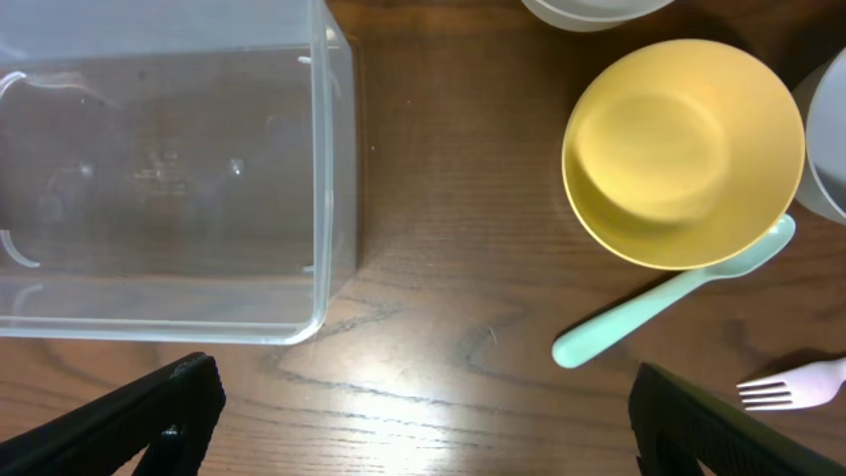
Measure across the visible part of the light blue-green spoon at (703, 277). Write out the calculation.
True span ≈ 16.3 cm
Endpoints: (554, 359), (794, 228)
Span in pixels = √((794 − 554)² + (359 − 228)²) = 273 px
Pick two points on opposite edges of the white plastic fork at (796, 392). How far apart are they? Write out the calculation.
True span ≈ 2.4 cm
Endpoints: (791, 371), (800, 408)
Span in pixels = √((800 − 791)² + (408 − 371)²) = 38 px
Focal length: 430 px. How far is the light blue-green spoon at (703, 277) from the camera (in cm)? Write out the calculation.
Distance = focal length × true span ÷ span in pixels = 430 × 16.3 ÷ 273 = 25.7 cm
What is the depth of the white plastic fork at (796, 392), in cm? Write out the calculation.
Distance = focal length × true span ÷ span in pixels = 430 × 2.4 ÷ 38 = 27.2 cm
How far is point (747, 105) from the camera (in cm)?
23.3
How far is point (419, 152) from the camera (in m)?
0.285
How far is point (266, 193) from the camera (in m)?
0.300
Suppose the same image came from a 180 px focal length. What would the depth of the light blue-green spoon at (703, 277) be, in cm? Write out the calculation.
Distance = focal length × true span ÷ span in pixels = 180 × 16.3 ÷ 273 = 10.7 cm
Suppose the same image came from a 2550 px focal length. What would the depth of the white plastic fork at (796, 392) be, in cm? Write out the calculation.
Distance = focal length × true span ÷ span in pixels = 2550 × 2.4 ÷ 38 = 161.1 cm
